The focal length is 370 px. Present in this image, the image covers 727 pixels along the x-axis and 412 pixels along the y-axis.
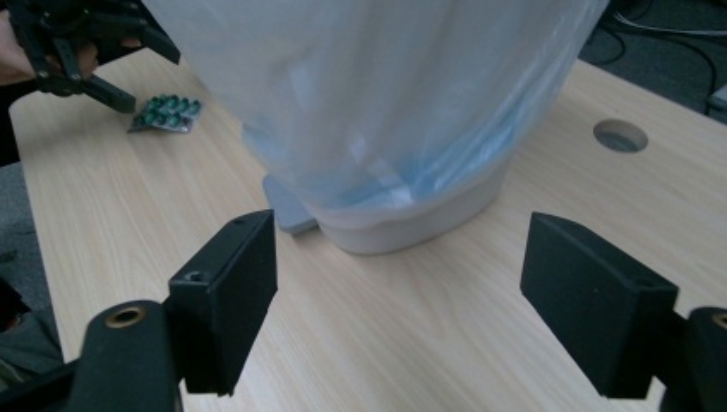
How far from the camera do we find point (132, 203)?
37.3 cm

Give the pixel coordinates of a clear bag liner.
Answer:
[378, 95]

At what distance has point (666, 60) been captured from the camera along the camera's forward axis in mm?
1480

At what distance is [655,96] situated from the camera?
398mm

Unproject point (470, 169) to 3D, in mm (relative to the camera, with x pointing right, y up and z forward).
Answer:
(63, 21, 217)

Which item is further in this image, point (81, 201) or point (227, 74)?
point (81, 201)

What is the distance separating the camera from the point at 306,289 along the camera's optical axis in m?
0.301

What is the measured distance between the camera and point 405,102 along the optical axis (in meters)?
0.184

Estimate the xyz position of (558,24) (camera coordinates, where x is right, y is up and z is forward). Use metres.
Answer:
(0.101, 0.094, 0.191)

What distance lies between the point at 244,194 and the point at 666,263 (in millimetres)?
364

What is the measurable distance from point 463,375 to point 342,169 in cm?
16.3

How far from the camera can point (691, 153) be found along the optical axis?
34.9cm

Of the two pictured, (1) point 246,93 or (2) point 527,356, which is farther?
(2) point 527,356

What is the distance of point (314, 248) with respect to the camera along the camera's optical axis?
32.3 centimetres

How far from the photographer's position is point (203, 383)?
7.0 cm

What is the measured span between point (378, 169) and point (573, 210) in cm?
20.7

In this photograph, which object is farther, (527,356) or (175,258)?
(175,258)

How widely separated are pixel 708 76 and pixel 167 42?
1.846m
